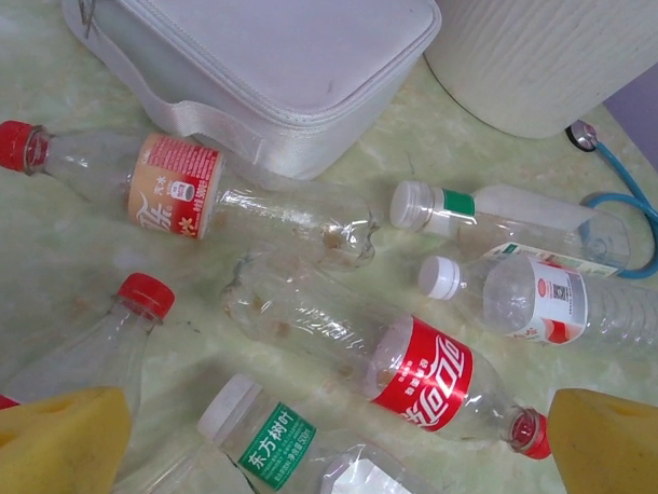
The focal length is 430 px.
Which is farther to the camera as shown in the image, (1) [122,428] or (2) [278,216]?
(2) [278,216]

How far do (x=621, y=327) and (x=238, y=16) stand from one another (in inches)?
14.39

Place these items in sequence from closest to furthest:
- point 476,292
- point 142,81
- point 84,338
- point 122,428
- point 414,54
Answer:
point 122,428 < point 84,338 < point 142,81 < point 476,292 < point 414,54

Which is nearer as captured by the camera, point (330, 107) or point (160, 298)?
point (160, 298)

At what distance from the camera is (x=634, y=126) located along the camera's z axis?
614mm

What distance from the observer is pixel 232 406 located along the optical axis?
0.232 metres

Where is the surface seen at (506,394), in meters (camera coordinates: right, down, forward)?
(0.119, 0.099, 0.282)

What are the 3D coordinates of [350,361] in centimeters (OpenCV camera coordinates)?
(1.3, 7.1, 25.9)

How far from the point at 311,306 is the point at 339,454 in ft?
0.275

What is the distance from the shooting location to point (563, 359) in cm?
36.7

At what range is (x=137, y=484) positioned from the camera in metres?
0.234

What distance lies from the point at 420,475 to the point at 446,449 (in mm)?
28

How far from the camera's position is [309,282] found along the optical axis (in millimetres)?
262

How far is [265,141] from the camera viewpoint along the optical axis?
0.959 feet

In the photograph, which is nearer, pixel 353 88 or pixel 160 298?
pixel 160 298

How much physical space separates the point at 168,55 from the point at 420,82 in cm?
28.5

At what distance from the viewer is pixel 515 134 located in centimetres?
47.3

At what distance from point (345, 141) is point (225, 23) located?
0.412 ft

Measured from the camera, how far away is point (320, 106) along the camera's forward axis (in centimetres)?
27.5

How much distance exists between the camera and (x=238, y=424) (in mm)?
229

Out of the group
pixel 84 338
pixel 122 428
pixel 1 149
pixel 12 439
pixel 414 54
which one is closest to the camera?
pixel 12 439

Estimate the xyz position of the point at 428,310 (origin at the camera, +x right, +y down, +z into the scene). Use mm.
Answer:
(81, 51, 344)

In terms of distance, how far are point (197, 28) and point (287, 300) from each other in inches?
7.20
